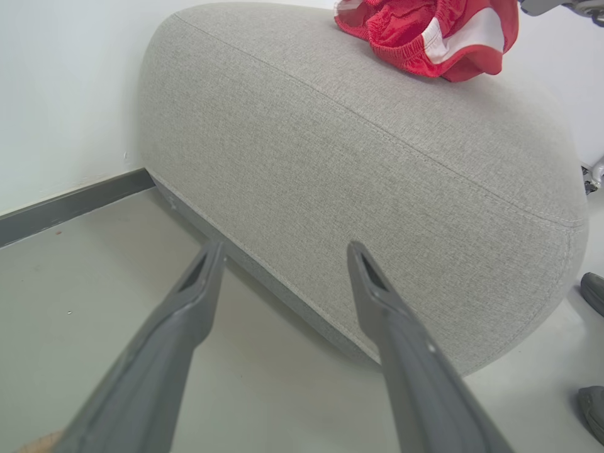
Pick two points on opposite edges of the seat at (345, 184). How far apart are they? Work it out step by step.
True size ≈ 51.4 cm
Edges: (139, 114), (580, 264)
Apparent size = √((580 - 139)² + (264 - 114)²) = 466 px
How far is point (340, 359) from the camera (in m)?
0.45
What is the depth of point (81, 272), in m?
0.43
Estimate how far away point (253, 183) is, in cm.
33.9
